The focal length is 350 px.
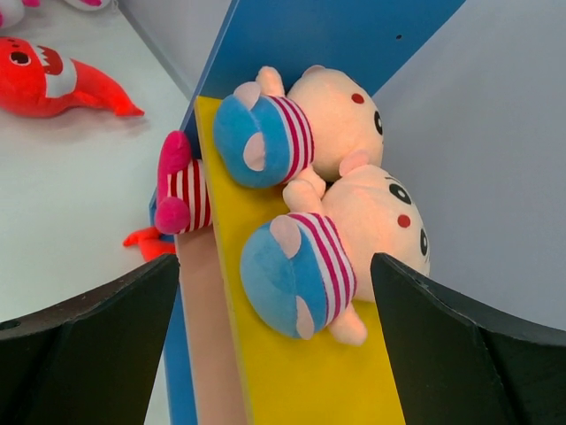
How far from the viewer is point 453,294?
0.100 metres

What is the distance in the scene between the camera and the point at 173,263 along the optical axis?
14.3cm

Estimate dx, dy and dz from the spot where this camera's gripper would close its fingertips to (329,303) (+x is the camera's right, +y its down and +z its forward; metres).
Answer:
(0.037, 0.042, 0.097)

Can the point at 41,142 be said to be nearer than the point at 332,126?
No

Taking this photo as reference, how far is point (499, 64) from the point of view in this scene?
1.225 feet

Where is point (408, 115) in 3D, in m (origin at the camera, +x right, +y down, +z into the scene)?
(0.167, -0.133, 0.461)

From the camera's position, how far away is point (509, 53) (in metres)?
0.364

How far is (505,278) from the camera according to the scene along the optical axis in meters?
0.475

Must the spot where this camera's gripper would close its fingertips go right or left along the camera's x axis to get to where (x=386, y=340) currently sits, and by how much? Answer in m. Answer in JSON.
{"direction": "right", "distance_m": 0.043}

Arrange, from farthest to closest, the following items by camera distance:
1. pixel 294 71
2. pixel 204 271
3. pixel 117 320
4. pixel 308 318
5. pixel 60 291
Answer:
pixel 60 291 → pixel 204 271 → pixel 294 71 → pixel 308 318 → pixel 117 320

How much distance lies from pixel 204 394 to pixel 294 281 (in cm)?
20.5

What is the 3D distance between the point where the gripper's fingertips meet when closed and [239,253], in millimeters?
150

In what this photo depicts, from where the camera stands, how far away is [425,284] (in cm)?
10.8

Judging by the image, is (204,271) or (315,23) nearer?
(315,23)

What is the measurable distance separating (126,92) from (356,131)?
19.90 inches

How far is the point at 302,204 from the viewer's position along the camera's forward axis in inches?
10.48

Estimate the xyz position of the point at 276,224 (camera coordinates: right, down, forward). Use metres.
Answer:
(-0.005, 0.006, 0.240)

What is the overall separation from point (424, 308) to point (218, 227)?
0.222 meters

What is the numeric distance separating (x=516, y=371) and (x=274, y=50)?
31.6cm

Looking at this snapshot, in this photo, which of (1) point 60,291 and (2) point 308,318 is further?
(1) point 60,291

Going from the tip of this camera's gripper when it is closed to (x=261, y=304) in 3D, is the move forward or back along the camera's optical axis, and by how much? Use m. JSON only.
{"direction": "forward", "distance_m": 0.101}

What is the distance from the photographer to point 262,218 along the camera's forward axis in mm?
321

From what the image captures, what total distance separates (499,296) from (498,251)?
0.076m

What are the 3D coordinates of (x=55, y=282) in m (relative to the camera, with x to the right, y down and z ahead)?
(-0.302, 0.089, 0.455)

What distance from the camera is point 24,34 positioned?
58.3cm

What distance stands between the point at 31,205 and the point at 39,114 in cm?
13.8

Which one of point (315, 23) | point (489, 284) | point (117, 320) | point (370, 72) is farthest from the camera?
point (489, 284)
